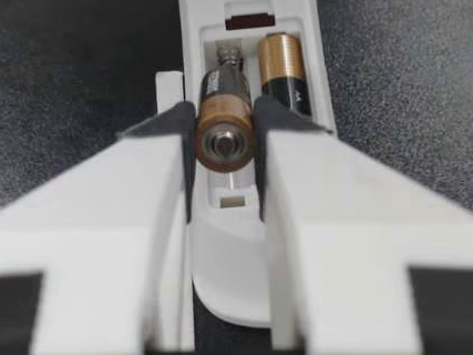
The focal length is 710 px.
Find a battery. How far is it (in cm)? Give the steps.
Location: (283, 72)
Edge pixels: (261, 79), (305, 72)
Apparent size = √((305 − 261)² + (79 − 72)²) = 45 px
True size ≈ 1.4 cm
Depth = focal length × true size ÷ apparent size = 710 × 1.4 ÷ 45 = 22.1 cm
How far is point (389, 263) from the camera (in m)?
0.064
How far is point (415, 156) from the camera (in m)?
0.226
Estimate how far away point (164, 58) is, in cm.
25.1
